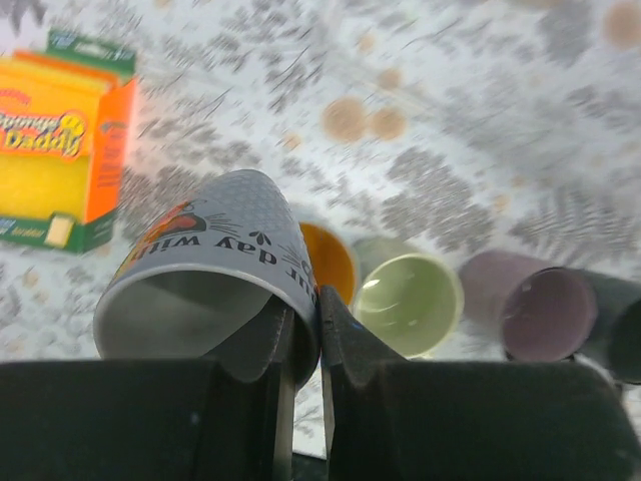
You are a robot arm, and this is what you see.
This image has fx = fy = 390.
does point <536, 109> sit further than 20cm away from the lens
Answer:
yes
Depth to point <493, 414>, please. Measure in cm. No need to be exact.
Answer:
The camera is 3cm from point <493, 414>.
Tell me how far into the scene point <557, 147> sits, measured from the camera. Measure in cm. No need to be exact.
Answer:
Roughly 39cm.
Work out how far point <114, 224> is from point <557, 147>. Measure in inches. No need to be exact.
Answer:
Around 17in.
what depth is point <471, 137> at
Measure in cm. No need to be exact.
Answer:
38cm from the camera.
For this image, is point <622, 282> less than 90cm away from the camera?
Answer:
yes
